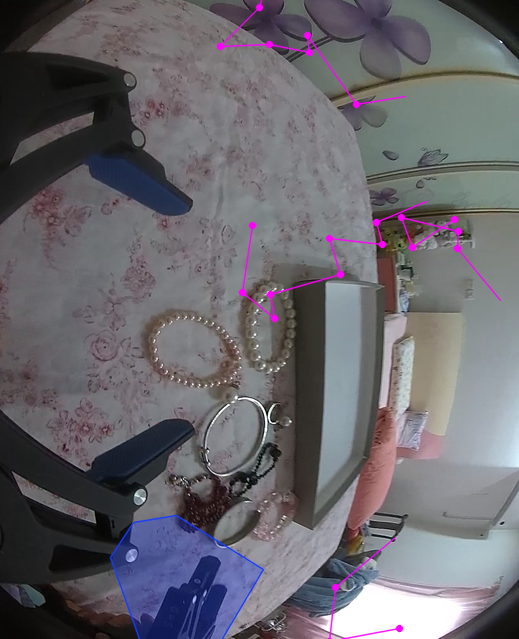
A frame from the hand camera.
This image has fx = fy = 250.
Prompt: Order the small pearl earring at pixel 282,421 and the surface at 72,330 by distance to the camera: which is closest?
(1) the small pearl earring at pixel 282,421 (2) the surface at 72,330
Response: 2

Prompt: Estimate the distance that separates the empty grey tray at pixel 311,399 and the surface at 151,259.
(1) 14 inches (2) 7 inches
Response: 2

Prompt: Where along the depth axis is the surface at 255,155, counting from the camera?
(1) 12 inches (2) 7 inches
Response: 2

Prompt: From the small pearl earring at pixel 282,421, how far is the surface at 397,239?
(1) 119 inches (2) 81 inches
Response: 2

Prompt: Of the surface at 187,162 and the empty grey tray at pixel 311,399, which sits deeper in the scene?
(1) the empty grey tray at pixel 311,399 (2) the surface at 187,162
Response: 1

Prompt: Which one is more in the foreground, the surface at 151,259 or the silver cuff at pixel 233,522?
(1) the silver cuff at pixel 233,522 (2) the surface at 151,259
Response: 2

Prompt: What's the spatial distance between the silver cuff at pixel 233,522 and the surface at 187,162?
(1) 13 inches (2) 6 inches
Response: 1

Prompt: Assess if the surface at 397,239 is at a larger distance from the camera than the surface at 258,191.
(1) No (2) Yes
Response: 2

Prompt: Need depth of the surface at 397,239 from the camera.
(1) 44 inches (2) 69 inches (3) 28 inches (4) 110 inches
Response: 2

